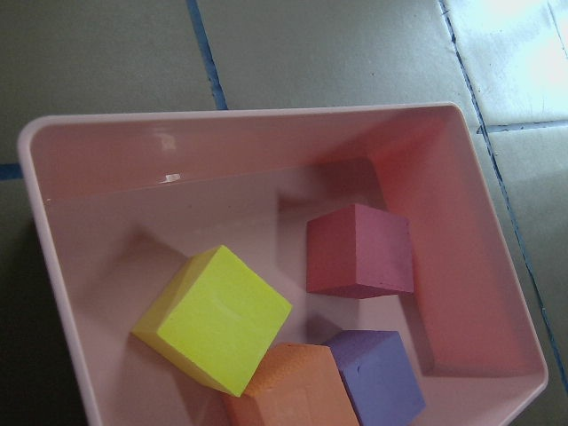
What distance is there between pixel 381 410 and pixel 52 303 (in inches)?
8.70

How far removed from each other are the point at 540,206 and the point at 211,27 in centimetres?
53.1

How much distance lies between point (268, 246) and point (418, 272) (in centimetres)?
16.6

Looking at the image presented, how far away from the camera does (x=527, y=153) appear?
0.628 m

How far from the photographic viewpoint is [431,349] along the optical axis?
0.409 m

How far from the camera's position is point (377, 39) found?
48.4 cm

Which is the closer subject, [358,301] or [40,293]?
[40,293]

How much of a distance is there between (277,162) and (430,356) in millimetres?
245

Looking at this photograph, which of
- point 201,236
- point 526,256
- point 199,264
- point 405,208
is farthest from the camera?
point 526,256

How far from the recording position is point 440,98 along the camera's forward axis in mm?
529

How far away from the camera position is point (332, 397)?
259 mm

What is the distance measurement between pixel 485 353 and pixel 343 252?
171 millimetres

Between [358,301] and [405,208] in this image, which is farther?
[405,208]

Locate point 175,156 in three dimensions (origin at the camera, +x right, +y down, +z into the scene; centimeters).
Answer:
(-6.7, -3.6, 25.3)

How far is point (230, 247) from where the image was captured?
0.314 meters

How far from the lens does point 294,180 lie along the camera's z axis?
14.31 inches

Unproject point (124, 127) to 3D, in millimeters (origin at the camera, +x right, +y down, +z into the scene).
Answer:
(-75, -42, 195)

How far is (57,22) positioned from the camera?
284 mm

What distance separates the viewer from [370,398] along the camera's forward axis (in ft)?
0.913

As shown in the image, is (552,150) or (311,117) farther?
(552,150)

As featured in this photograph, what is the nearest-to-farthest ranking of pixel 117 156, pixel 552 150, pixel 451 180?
pixel 117 156, pixel 451 180, pixel 552 150

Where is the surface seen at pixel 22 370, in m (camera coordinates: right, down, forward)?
(-0.142, 0.084, 0.223)

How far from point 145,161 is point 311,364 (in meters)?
0.160
